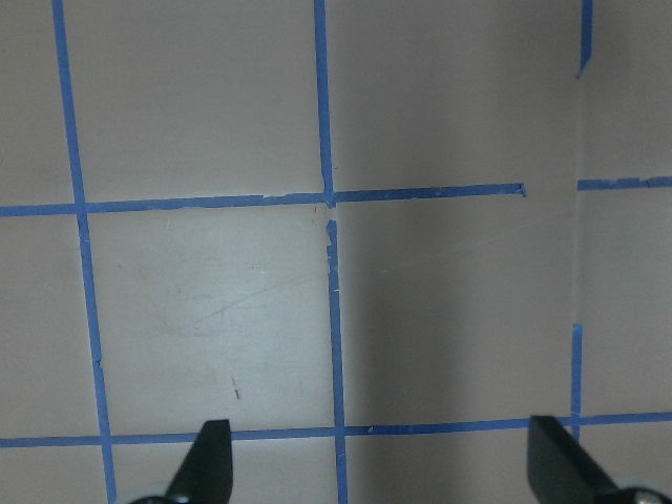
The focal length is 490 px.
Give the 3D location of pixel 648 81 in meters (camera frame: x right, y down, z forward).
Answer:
(0.286, -0.160, 0.448)

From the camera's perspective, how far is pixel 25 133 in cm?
45.7

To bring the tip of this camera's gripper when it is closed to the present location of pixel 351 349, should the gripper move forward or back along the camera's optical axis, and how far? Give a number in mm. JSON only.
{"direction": "forward", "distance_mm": 325}

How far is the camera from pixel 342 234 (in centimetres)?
46.9

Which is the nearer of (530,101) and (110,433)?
(530,101)

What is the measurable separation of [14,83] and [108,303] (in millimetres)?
223

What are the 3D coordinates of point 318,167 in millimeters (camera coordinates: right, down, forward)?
(-19, -82, 461)

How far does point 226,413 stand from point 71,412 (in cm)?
15.8

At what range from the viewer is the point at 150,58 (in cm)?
44.7

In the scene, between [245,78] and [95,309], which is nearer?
[245,78]

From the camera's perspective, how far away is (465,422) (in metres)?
0.495

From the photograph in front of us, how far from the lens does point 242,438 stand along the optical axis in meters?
0.499

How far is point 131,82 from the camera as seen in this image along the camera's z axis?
450mm

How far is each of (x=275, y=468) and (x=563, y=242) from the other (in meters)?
0.367

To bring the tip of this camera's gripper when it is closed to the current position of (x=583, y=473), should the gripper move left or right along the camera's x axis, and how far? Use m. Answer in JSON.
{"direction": "right", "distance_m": 0.044}

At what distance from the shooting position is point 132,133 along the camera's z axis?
0.457 m

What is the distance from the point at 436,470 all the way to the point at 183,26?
49.8cm

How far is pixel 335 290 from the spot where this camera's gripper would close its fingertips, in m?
0.318

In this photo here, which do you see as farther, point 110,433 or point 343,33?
point 110,433

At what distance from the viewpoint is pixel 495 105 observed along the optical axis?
17.80 inches

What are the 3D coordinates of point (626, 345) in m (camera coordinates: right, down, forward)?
(0.286, 0.092, 0.483)

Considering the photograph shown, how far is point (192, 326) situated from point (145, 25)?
284mm

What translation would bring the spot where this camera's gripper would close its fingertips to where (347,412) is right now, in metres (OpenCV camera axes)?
(-0.004, 0.103, 0.334)

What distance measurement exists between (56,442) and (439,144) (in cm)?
48.9

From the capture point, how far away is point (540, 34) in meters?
0.444
